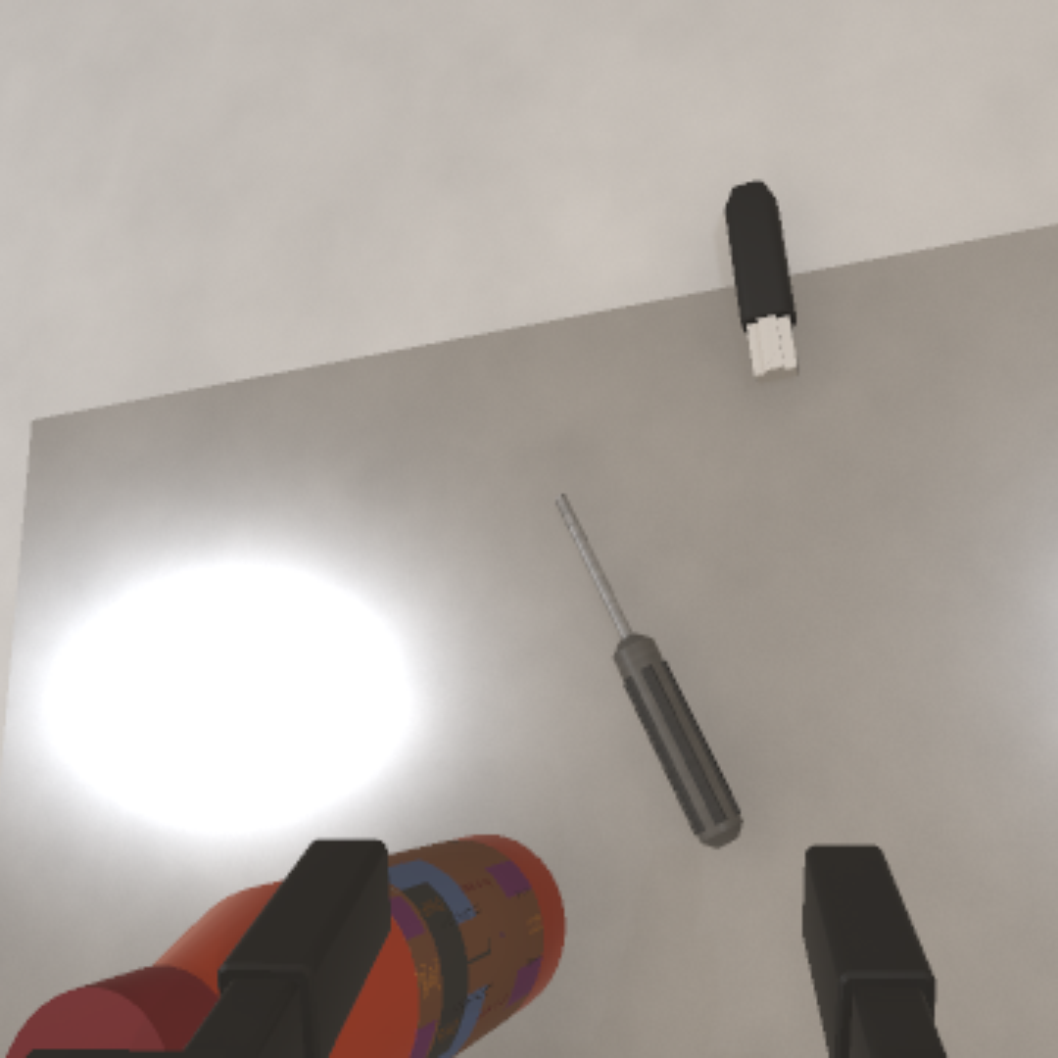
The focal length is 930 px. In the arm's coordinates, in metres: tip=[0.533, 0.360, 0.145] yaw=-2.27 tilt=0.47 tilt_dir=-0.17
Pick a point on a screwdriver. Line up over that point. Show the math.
Screwdriver: at (665, 715)
Spot straight below the gripper: (746, 814)
Gap right in the image ≈ -0.018 m
Gap up in the image ≈ 0.024 m
Image right, in the arm's axes = (cos(yaw), sin(yaw)) = (cos(-2.27), sin(-2.27)) = (-0.644, -0.765)
Image up, in the arm's axes = (-sin(yaw), cos(yaw)) = (0.765, -0.644)
Move = gap right × image right + gap up × image up = -0.018 × (-0.644, -0.765) + 0.024 × (0.765, -0.644) = (0.030, -0.002) m
Goal = tip + move = (0.533, 0.360) + (0.030, -0.002) = (0.563, 0.358) m
Length of the move = √(0.030² + (-0.002)²) = 0.030 m
Lined up to begin with (within 0.02 m)? 0.030 ≥ 0.02, so no
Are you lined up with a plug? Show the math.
Plug: at (762, 280)
Spot straight below the gripper: (746, 814)
Gap right in the image ≈ 0.008 m
Gap up in the image ≈ 0.139 m
Image right, in the arm's axes = (cos(yaw), sin(yaw)) = (cos(-2.27), sin(-2.27)) = (-0.644, -0.765)
Image up, in the arm's axes = (-sin(yaw), cos(yaw)) = (0.765, -0.644)
Move = gap right × image right + gap up × image up = 0.008 × (-0.644, -0.765) + 0.139 × (0.765, -0.644) = (0.101, -0.096) m
Goal = tip + move = (0.533, 0.360) + (0.101, -0.096) = (0.634, 0.264) m
Length of the move = √(0.101² + (-0.096)²) = 0.139 m
Lined up (within 0.02 m)? 0.139 ≥ 0.02, so no
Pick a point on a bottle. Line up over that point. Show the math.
Bottle: at (418, 991)
Spot straight below the gripper: (746, 814)
Gap right in the image ≈ -0.048 m
Gap up in the image ≈ -0.026 m
Image right, in the arm's axes = (cos(yaw), sin(yaw)) = (cos(-2.27), sin(-2.27)) = (-0.644, -0.765)
Image up, in the arm's axes = (-sin(yaw), cos(yaw)) = (0.765, -0.644)
Move = gap right × image right + gap up × image up = -0.048 × (-0.644, -0.765) + (-0.026) × (0.765, -0.644) = (0.011, 0.053) m
Goal = tip + move = (0.533, 0.360) + (0.011, 0.053) = (0.544, 0.413) m
Length of the move = √(0.011² + 0.053²) = 0.054 m
Lined up to begin with (within 0.02 m)? 0.054 ≥ 0.02, so no
